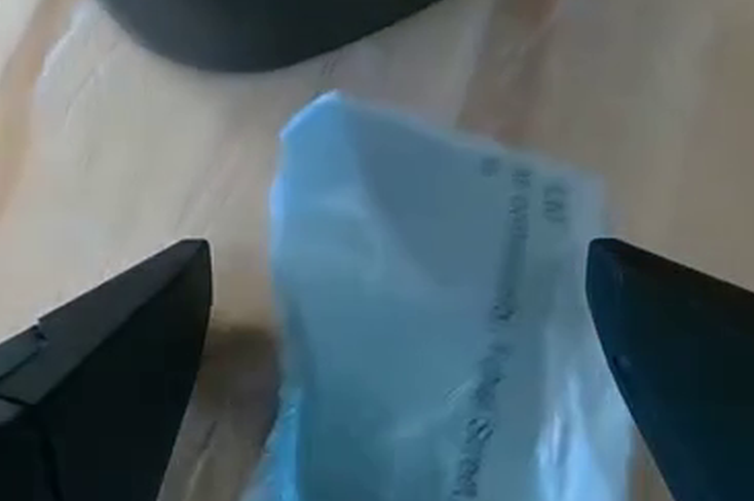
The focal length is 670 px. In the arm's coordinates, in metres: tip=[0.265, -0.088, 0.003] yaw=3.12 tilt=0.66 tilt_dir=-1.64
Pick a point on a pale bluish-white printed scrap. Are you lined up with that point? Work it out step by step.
Pale bluish-white printed scrap: pixel (442, 323)
Going straight down, the gripper lands at: (392, 274)
Offset right in the image ~ 0.008 m
Offset up in the image ~ -0.008 m
Image right, in the arm's axes = (cos(yaw), sin(yaw)) = (cos(3.12), sin(3.12)) = (-1.000, 0.022)
Image up, in the arm's axes = (-sin(yaw), cos(yaw)) = (-0.022, -1.000)
Move = offset right * image right + offset up * image up = 0.008 * (-1.000, 0.022) + (-0.008) * (-0.022, -1.000) = (-0.008, 0.008) m
New position = tip + move = (0.265, -0.088) + (-0.008, 0.008) = (0.257, -0.080) m
Distance to move = sqrt((-0.008)**2 + 0.008**2) = 0.011 m
Lined up (within 0.02 m)? 0.011 < 0.02, so yes
